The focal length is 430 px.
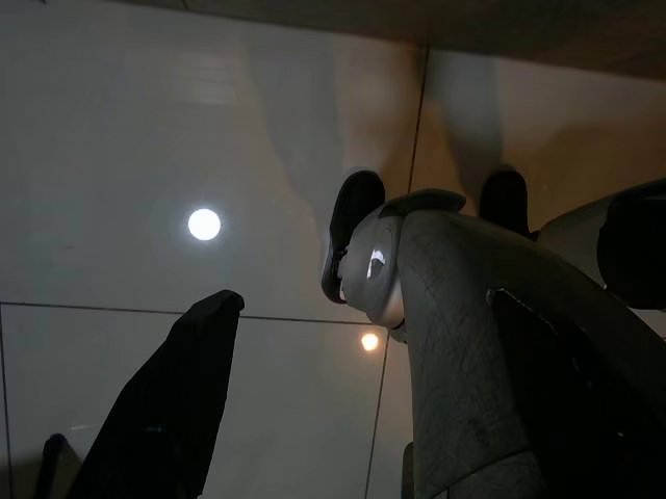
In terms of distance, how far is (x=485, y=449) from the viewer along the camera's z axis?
10.1 cm

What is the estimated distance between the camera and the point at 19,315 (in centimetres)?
59.1

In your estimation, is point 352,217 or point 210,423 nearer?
point 210,423

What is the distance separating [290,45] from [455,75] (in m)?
0.225

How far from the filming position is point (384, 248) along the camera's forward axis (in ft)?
0.873

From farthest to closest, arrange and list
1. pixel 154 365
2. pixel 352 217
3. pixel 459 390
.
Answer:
pixel 352 217 > pixel 459 390 > pixel 154 365

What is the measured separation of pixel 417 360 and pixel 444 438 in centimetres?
3.6

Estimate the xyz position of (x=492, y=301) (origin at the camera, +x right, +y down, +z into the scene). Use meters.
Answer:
(0.039, 0.013, 0.107)

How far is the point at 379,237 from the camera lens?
27.6 centimetres

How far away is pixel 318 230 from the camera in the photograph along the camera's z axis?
0.611 metres

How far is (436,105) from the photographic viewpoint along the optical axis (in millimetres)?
586

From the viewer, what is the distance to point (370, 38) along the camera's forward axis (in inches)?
21.79

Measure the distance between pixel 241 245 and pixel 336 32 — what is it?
310 mm

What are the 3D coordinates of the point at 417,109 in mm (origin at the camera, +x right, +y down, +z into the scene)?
(112, -191, 585)

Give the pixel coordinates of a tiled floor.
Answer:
(157, 136)

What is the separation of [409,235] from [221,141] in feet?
1.355

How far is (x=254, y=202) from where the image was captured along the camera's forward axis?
591mm

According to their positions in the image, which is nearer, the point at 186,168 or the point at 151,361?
the point at 151,361
